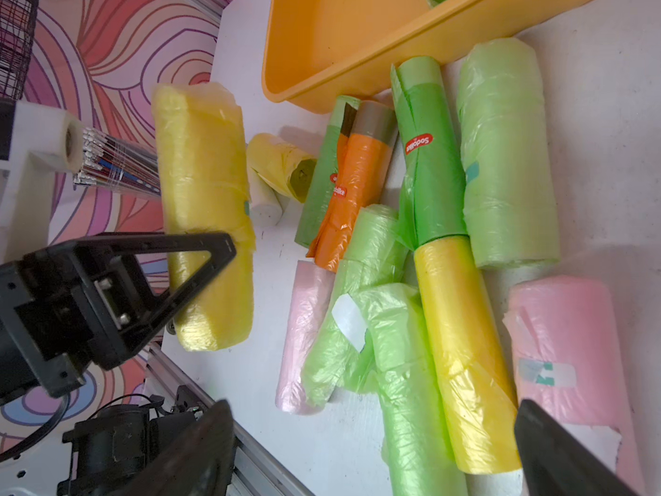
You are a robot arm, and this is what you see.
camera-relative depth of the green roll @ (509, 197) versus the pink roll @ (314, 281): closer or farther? closer
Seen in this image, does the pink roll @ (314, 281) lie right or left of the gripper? left
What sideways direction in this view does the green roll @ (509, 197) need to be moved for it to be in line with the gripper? left
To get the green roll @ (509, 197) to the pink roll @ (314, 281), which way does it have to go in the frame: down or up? down
